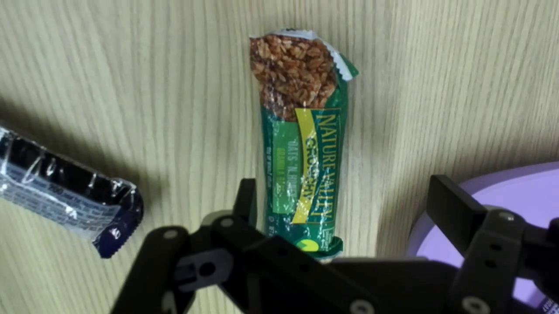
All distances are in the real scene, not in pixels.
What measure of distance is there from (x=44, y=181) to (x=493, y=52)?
0.820 ft

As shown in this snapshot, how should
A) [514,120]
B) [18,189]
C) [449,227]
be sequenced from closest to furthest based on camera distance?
1. [449,227]
2. [18,189]
3. [514,120]

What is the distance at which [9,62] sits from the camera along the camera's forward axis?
0.16 m

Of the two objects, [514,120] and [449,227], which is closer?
[449,227]

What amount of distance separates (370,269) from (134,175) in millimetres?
149

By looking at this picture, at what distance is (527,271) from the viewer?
4.23 inches

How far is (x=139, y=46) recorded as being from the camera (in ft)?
0.54

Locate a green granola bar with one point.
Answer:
[301,170]

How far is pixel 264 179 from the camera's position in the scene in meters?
0.18

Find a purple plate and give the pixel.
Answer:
(515, 187)

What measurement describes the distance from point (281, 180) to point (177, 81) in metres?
0.08

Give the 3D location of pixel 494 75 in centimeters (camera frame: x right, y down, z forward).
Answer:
(12.2, -4.5, 18.4)

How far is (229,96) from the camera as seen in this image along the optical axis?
6.90 inches

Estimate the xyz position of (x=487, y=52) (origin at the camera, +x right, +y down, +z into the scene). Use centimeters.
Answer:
(11.5, -5.7, 17.9)

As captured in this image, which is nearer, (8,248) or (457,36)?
(457,36)

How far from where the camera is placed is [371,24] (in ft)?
0.55

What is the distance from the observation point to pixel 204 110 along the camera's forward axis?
177 millimetres

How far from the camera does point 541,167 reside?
19.4 centimetres

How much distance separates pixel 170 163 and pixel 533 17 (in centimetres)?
21.8
